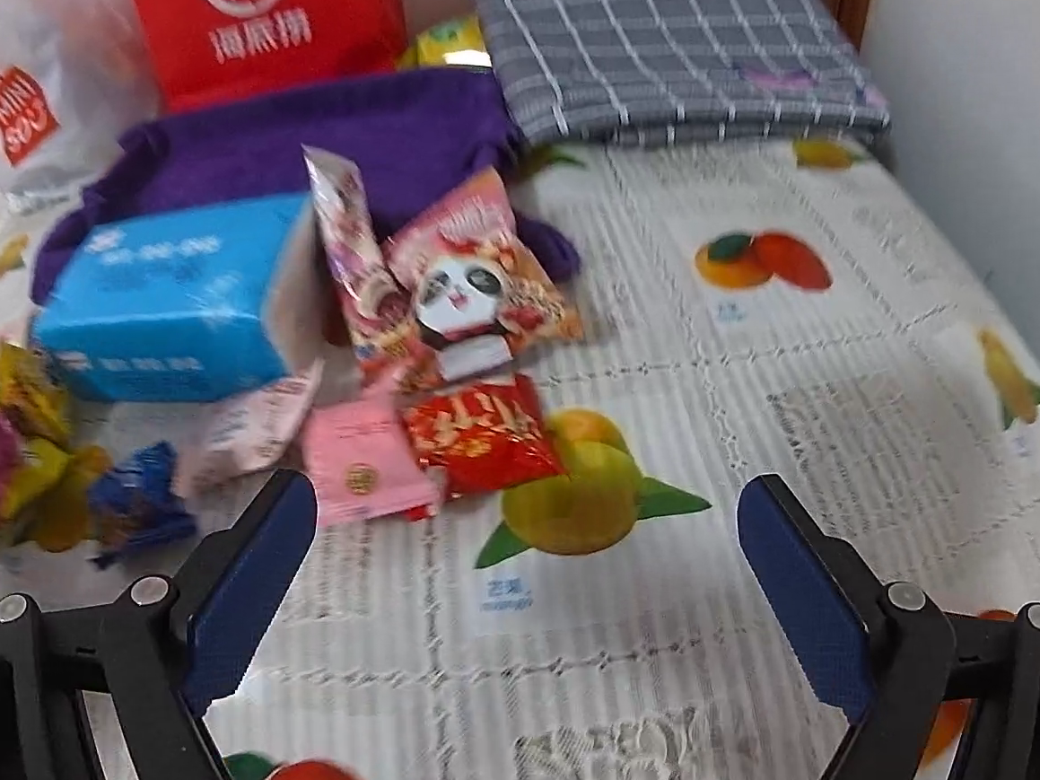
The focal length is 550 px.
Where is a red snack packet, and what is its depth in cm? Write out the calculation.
Location: (482, 433)
Edge pixels: (465, 387), (497, 490)
Apparent size = √((497 - 465)² + (490 - 387)²) = 108 px
Actual size ≈ 4.1 cm
Depth = focal length · actual size / apparent size = 550 · 4.1 / 108 = 20.9 cm
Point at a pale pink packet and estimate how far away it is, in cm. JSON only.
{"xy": [243, 433], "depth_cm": 19.8}
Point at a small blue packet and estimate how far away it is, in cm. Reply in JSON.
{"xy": [138, 513], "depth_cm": 17.8}
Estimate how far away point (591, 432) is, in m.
0.221
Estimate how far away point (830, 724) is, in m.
0.129
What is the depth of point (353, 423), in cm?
19.1
